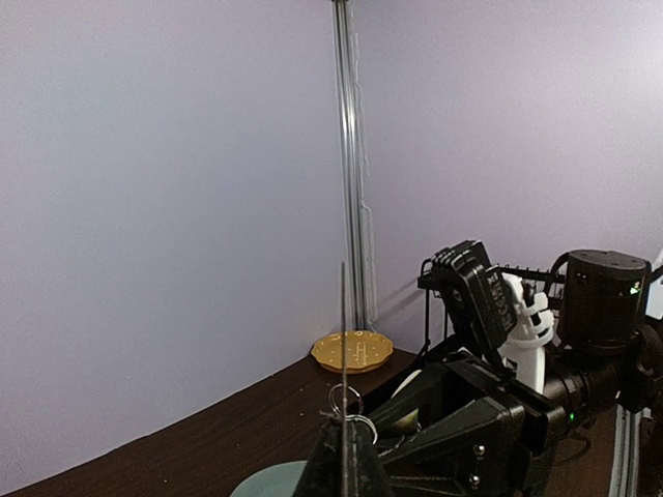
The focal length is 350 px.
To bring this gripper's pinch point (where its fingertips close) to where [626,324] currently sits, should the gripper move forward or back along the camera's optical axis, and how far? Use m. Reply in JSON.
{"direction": "forward", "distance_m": 0.070}

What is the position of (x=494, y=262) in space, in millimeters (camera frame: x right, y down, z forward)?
(329, 8, 702)

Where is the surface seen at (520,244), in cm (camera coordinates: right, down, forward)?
(37.0, -2.9, 65.7)

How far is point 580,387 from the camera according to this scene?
17.5 centimetres

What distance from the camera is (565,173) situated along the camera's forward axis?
0.566 metres

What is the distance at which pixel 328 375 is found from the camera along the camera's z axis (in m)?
0.745

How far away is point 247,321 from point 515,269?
0.570 m

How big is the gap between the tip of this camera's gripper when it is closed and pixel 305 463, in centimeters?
44.5

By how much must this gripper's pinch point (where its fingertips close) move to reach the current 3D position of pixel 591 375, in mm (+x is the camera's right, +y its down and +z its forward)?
(162, 24, 86)

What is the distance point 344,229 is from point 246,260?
12.25 inches

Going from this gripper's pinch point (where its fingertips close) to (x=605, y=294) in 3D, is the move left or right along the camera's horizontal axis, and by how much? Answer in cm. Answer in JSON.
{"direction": "right", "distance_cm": 15.6}

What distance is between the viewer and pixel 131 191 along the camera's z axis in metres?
0.498

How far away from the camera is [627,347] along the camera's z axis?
0.167 meters

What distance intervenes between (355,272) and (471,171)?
16.26 inches

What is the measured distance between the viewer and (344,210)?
90.6 centimetres

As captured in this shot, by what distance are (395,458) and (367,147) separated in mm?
813

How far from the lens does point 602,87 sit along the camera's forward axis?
0.472 m

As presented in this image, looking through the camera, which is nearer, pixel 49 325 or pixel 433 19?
pixel 49 325

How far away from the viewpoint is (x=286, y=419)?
1.952 ft

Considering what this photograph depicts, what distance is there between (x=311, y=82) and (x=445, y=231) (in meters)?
0.481

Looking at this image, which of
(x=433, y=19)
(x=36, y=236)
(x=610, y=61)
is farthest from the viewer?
(x=433, y=19)

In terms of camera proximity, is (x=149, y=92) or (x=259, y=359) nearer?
(x=149, y=92)

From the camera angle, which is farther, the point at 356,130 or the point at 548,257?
the point at 356,130

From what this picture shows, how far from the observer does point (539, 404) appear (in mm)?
146

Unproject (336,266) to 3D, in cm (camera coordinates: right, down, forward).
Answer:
(-1.4, 2.0, 90.1)

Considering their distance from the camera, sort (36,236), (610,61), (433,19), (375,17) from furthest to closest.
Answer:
(375,17)
(433,19)
(610,61)
(36,236)

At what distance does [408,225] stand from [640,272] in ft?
2.228
